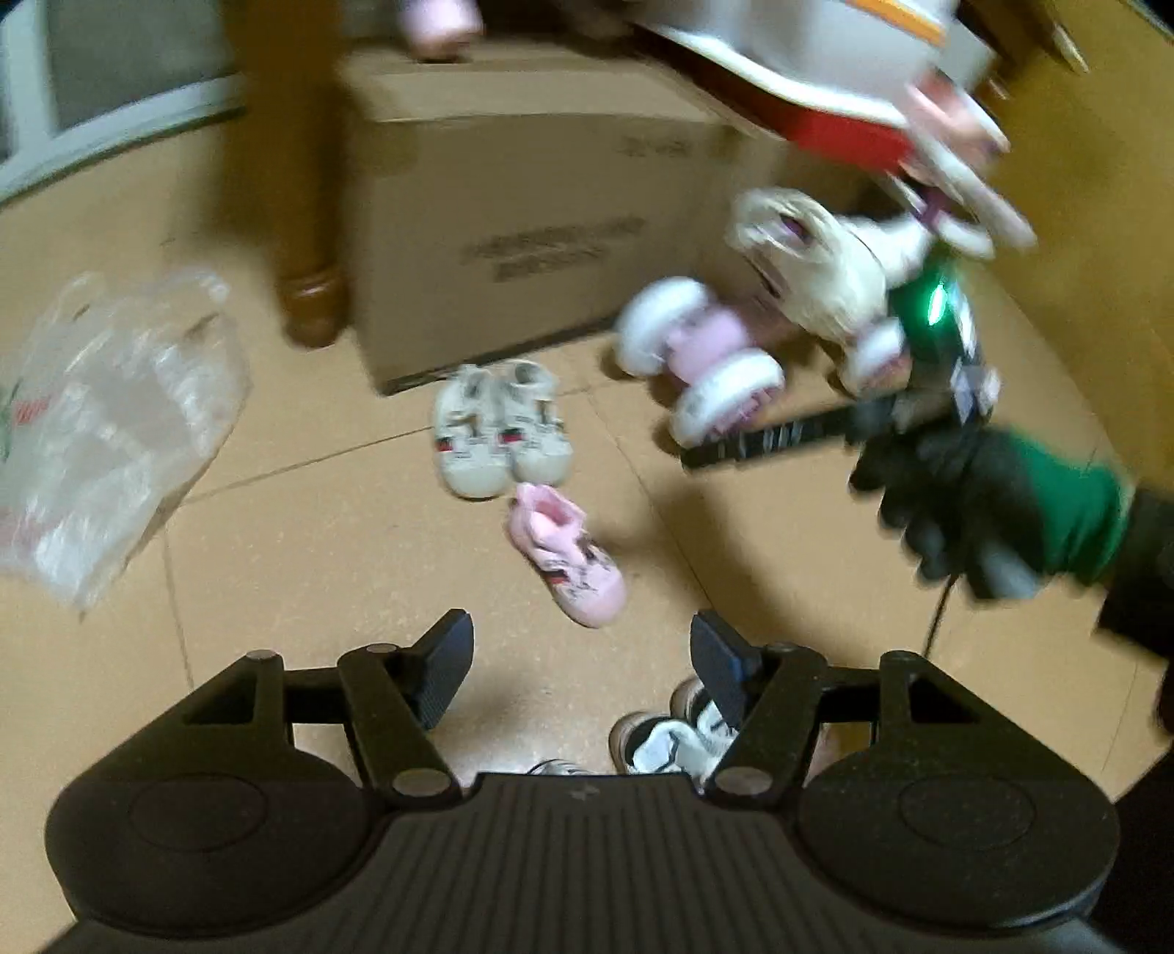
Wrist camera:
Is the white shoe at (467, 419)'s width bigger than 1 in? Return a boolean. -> true
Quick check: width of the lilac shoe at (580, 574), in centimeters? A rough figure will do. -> Close to 5 cm.
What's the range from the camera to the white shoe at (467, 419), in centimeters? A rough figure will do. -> Looks like 52 cm.
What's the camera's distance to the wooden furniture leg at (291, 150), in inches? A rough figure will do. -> The camera is 14 in from the wooden furniture leg at (291, 150).
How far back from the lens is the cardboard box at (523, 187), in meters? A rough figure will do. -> Roughly 0.42 m.
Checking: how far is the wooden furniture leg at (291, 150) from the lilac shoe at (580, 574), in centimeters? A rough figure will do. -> 45 cm
